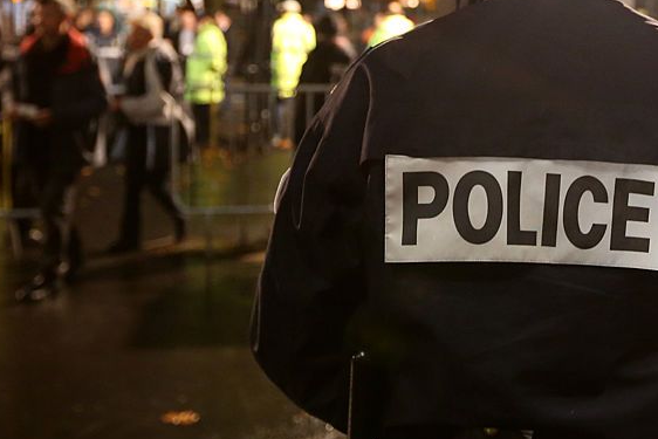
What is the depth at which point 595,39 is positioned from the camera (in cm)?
215

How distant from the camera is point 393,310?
2.20 metres

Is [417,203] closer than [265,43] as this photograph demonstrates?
Yes

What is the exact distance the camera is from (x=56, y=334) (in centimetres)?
796

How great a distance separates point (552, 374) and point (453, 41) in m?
0.52

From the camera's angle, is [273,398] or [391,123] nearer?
[391,123]

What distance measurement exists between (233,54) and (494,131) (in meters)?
21.7

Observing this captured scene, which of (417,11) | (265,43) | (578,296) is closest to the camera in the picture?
(578,296)

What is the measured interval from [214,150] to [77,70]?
2701 mm

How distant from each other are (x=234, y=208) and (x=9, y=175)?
2.11m

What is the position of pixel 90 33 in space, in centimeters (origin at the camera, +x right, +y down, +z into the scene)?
(-383, -299, 2327)

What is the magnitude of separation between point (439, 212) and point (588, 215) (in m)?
0.23

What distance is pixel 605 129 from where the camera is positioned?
214 cm

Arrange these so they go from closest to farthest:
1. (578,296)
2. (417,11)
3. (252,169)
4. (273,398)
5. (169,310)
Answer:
(578,296) → (273,398) → (169,310) → (252,169) → (417,11)

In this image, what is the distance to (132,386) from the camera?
6.77 metres

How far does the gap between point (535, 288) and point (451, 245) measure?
5.6 inches

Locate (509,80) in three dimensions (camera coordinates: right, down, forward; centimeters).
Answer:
(27, -21, 215)

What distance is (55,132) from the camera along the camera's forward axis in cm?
912

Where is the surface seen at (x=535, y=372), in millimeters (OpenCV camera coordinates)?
(305, 226, 2121)

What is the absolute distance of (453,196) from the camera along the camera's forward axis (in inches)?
85.6

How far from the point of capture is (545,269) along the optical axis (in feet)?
7.07

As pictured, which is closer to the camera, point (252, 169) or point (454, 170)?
point (454, 170)

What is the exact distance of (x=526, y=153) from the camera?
2.16 m
